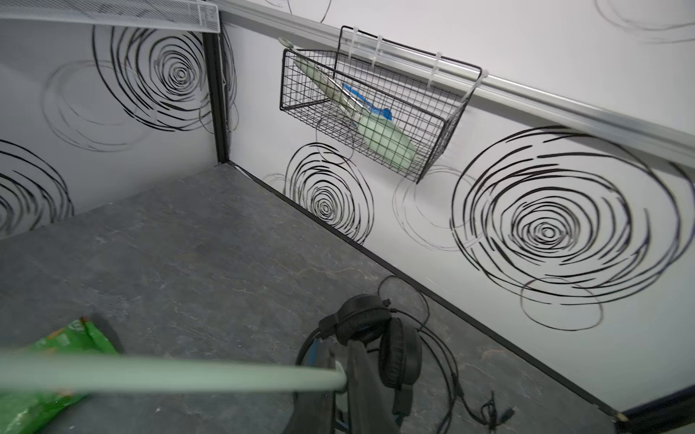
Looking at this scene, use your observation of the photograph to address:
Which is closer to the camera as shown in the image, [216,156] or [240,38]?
[240,38]

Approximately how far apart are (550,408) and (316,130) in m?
0.731

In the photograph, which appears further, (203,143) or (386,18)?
(203,143)

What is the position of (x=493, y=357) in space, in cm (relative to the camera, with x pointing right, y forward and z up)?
(31.4, 49.6, -27.0)

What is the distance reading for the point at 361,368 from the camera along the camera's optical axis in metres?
0.076

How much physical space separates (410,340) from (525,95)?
38.3cm

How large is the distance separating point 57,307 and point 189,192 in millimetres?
346

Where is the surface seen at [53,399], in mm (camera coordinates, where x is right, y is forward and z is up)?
(-349, 296, -210)

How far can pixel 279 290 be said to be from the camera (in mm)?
510

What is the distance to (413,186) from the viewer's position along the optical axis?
54.9cm

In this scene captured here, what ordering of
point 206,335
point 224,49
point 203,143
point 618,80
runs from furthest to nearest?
1. point 203,143
2. point 224,49
3. point 206,335
4. point 618,80

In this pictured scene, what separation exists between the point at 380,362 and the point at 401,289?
183mm

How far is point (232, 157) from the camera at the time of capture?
2.888 feet

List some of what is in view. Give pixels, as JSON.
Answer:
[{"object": "pale cable", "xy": [169, 377]}]

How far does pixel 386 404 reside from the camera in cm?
6.4

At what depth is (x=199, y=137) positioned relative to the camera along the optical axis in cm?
78.2

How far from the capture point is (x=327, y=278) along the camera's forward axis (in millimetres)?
557

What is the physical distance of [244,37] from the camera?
0.647 meters
